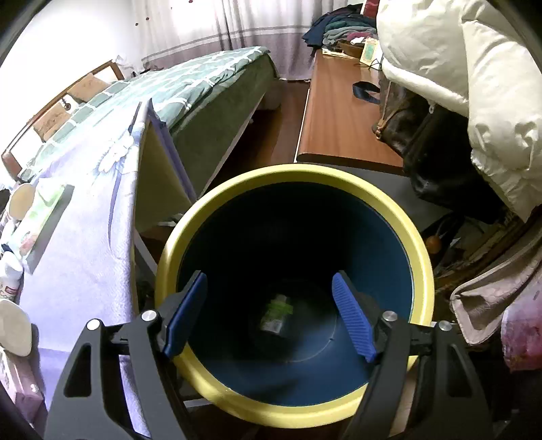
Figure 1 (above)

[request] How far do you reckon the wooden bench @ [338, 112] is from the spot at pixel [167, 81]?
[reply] Somewhere around 1232 mm.
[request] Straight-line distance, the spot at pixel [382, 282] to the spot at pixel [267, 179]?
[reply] Around 165 mm, point to point.
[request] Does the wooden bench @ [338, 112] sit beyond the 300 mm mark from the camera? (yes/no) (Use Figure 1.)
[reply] Yes.
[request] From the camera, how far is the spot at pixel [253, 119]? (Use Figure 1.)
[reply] Roughly 1725 mm from the viewpoint.
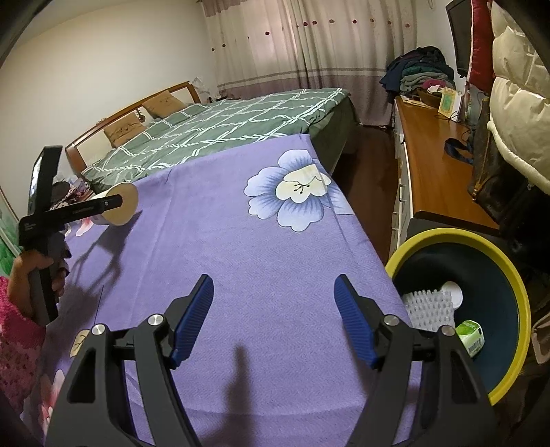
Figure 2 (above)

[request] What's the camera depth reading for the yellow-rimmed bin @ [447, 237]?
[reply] About 203 mm from the camera.
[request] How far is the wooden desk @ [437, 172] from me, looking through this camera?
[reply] I'd say 493 mm.
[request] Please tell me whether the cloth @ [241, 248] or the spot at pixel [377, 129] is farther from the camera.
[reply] Looks like the spot at pixel [377, 129].
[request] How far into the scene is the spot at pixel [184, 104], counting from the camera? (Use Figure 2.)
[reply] Estimated at 2218 mm.
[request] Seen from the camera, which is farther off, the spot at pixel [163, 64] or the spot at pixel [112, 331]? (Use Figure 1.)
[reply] My answer is the spot at pixel [163, 64].
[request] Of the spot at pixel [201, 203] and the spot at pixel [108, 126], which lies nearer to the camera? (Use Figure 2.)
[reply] The spot at pixel [201, 203] is closer.
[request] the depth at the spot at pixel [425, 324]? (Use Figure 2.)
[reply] I'd estimate 204 mm.
